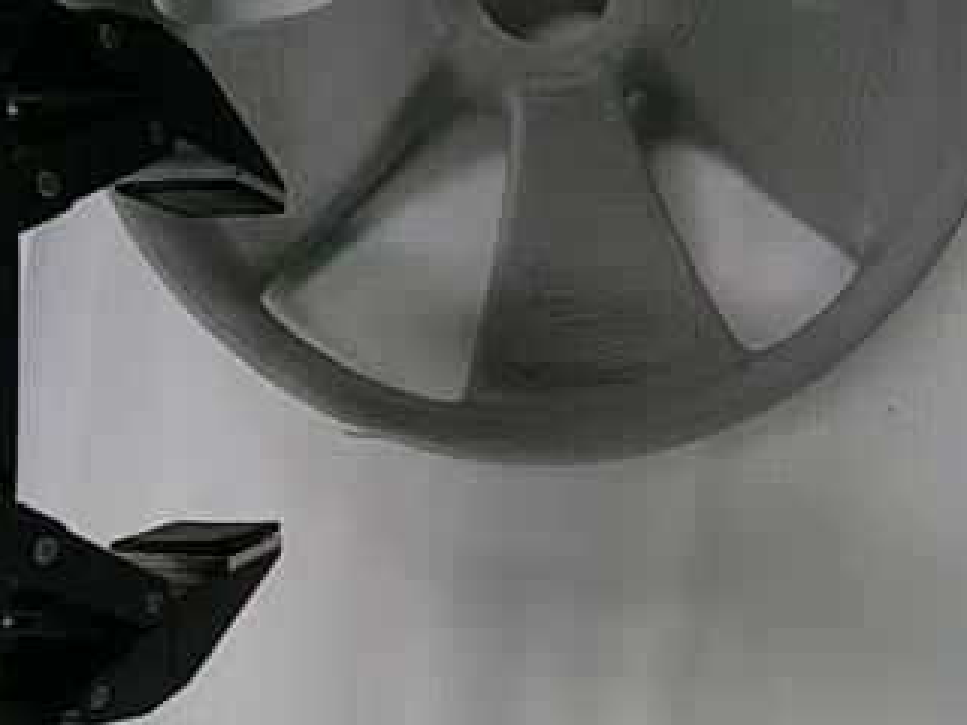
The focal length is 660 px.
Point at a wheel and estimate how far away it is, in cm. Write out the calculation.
Pixel: (844, 95)
Edge pixels: (131, 231), (953, 231)
Size in the image = 953 - 131 = 822 px
Real size: about 24.0 cm
Depth = focal length * real size / size in the image = 660 * 24.0 / 822 = 19.3 cm
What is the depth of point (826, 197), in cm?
22.3
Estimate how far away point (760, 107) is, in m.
0.217
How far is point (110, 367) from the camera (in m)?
0.237
